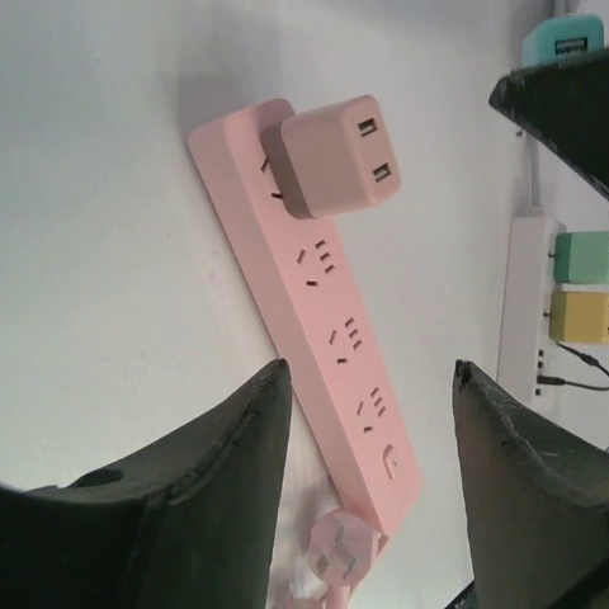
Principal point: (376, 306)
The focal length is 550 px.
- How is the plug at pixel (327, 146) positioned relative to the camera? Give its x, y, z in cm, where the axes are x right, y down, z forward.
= -1.9, -6.2, 21.0
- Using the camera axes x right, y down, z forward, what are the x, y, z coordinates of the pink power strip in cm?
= -3.8, -2.5, 23.8
